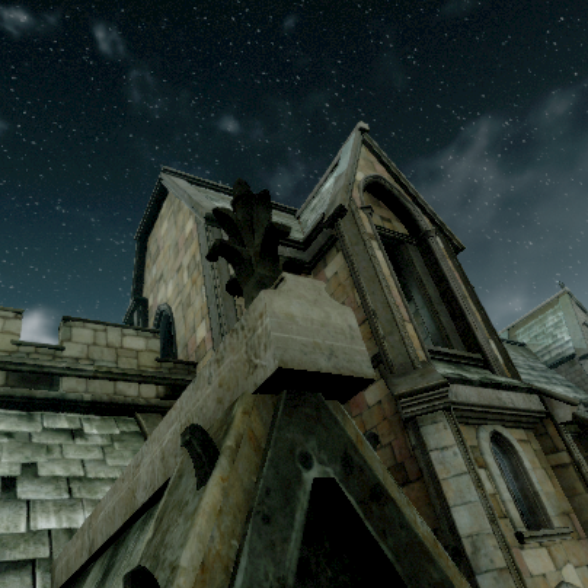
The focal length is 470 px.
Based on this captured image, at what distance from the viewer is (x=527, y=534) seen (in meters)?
7.93

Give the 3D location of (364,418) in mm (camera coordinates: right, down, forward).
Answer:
(1493, 2713, 10009)

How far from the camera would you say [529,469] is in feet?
30.6

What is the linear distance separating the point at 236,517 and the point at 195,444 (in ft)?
0.98

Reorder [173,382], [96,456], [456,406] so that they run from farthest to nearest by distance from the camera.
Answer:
[173,382], [456,406], [96,456]

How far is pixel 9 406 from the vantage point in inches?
328

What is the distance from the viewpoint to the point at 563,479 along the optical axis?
9.69 metres

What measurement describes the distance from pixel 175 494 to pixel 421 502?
7744 mm

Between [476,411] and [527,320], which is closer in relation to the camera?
[476,411]

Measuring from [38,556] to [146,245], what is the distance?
43.7 feet

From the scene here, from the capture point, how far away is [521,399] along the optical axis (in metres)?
10.3

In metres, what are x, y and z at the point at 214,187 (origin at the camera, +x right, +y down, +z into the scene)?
(-2.78, -3.60, 16.19)

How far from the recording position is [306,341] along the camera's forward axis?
1.71m

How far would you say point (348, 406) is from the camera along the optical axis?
10431 mm

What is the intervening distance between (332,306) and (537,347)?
117ft

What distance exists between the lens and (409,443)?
888cm

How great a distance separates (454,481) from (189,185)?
443 inches

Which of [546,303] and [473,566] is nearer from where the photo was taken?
[473,566]

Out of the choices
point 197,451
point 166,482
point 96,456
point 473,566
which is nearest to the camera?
point 197,451

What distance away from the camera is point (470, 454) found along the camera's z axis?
26.0 feet

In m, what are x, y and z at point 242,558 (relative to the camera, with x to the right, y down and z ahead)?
(-0.15, 0.74, 1.23)

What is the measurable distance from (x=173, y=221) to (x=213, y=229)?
3.89m
